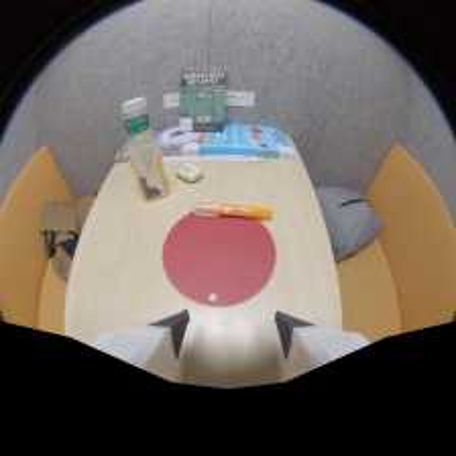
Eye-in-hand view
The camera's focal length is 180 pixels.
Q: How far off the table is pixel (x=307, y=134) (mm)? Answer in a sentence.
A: Pixel (x=307, y=134) is 26 mm above the table.
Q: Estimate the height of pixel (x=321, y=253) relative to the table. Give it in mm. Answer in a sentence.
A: Relative to the table, the height of pixel (x=321, y=253) is 0 mm.
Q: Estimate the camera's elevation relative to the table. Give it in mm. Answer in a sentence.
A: The lens's height over the table is 233 mm.
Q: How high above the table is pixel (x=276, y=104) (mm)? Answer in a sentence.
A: Measured up from the table, pixel (x=276, y=104) is at 120 mm.
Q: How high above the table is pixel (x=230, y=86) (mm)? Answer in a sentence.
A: Measured up from the table, pixel (x=230, y=86) is at 168 mm.
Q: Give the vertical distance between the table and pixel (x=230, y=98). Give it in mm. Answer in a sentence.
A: Relative to the table, the height of pixel (x=230, y=98) is 123 mm.
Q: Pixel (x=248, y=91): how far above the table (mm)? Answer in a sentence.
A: Pixel (x=248, y=91) is 153 mm above the table.
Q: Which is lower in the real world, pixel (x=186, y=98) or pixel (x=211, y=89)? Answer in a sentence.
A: The one that's lower is pixel (x=186, y=98).
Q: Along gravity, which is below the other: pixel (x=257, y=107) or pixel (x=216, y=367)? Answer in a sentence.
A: Of pixel (x=257, y=107) and pixel (x=216, y=367), pixel (x=216, y=367) is lower.
